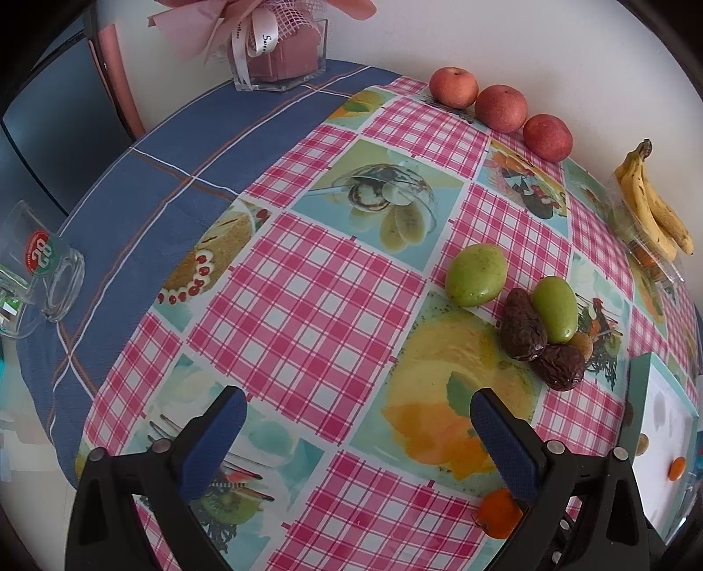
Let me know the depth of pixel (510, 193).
8.4 inches

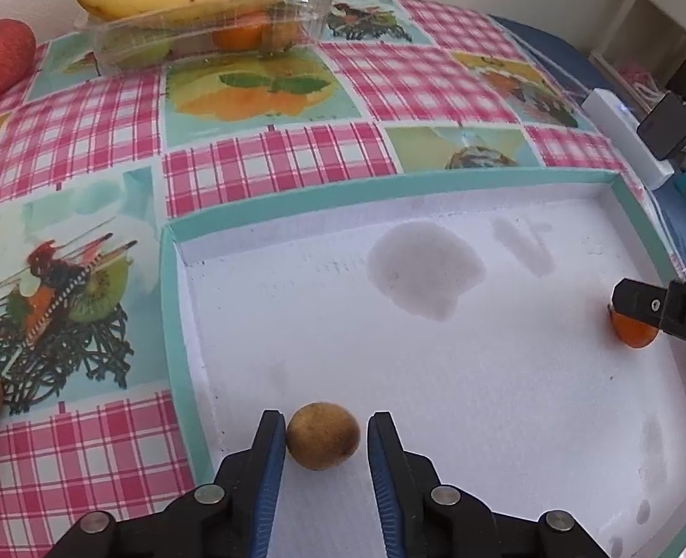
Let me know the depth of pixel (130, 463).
4.6 inches

